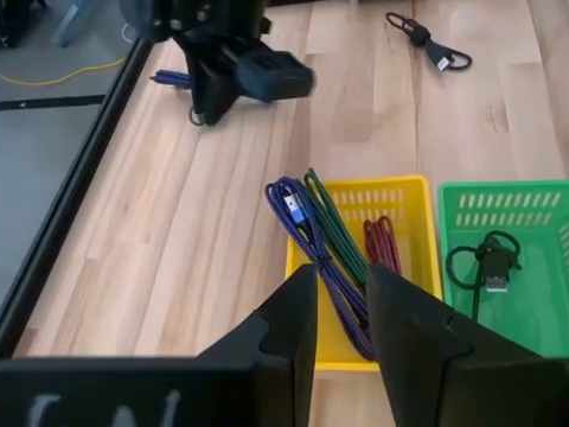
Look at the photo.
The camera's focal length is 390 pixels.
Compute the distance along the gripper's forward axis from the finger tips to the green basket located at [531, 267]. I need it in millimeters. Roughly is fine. 187 mm.
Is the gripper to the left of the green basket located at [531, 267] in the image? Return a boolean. True
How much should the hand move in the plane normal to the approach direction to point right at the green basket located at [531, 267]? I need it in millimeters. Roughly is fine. 174 mm right and 92 mm down.
